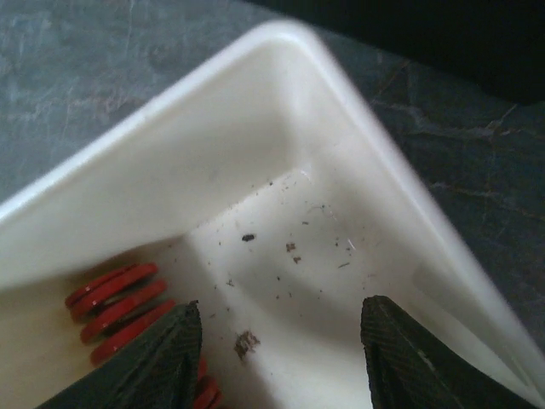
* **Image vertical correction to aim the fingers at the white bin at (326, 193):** up
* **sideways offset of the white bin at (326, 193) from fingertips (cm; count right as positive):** 2
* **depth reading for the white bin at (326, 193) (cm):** 12
